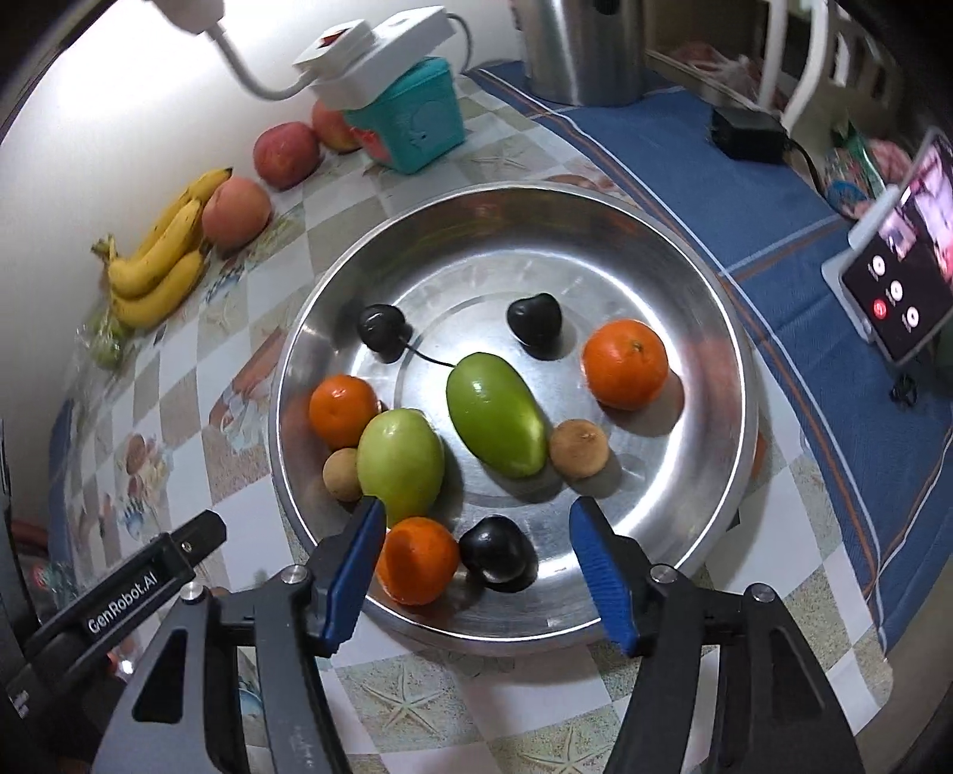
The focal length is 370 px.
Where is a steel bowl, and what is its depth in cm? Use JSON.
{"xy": [451, 262], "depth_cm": 20.2}
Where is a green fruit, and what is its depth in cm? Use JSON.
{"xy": [494, 412], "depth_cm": 14.2}
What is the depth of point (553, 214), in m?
0.178
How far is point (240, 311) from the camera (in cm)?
24.2
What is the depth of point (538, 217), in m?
0.182
